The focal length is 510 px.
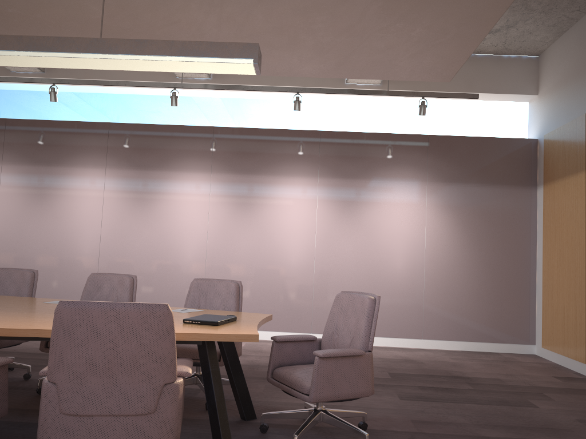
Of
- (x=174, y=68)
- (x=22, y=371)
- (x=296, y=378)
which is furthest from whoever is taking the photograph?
(x=22, y=371)

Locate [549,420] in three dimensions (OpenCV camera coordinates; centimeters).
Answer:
(201, 157, 397)

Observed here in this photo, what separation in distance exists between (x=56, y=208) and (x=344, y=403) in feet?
17.5

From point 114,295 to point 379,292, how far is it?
387 cm

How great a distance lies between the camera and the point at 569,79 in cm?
642

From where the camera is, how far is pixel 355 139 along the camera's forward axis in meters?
7.34

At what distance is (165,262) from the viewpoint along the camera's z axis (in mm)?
7293

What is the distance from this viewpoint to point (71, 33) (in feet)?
15.0

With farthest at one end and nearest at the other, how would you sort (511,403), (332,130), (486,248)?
(332,130) > (486,248) > (511,403)

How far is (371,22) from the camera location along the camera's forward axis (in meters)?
4.09

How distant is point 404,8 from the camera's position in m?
3.85

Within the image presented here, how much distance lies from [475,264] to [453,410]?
3.42m

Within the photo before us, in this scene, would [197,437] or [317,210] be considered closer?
[197,437]

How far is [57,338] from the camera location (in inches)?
83.6

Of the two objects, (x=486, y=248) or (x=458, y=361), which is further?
(x=486, y=248)

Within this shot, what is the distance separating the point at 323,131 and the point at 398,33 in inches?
124

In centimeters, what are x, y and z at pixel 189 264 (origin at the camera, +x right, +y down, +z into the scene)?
(-148, 65, 728)

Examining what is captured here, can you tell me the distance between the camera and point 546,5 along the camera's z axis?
5.94 m

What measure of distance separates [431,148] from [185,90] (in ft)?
12.5

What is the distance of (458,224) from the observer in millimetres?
7200

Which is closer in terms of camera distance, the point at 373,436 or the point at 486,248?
the point at 373,436

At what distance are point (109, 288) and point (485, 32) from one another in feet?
12.8

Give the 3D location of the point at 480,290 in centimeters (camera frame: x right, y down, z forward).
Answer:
(264, 99, 712)
